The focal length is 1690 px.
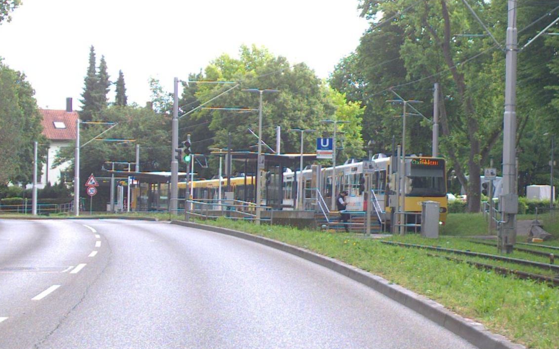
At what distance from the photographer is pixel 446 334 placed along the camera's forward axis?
16322mm

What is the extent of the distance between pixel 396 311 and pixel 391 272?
5.68 metres

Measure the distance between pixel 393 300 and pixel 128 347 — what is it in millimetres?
6236

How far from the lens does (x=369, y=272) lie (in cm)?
2543

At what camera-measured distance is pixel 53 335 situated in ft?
53.9

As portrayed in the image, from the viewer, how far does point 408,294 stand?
2132cm

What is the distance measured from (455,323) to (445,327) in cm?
41

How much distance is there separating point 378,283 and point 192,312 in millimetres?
5510

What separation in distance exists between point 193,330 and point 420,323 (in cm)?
247

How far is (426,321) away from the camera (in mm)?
17846

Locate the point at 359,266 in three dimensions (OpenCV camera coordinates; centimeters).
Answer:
(127, 145, 2674)

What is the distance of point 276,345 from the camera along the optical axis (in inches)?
605

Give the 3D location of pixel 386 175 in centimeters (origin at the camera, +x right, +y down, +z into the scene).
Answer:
(397, 6, 6262)

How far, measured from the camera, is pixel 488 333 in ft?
49.8

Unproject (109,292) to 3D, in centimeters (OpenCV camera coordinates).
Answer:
(-233, 160, 2320)

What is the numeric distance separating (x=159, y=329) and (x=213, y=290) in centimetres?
603

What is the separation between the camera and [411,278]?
23.2 m

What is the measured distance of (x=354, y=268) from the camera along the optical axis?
2731cm
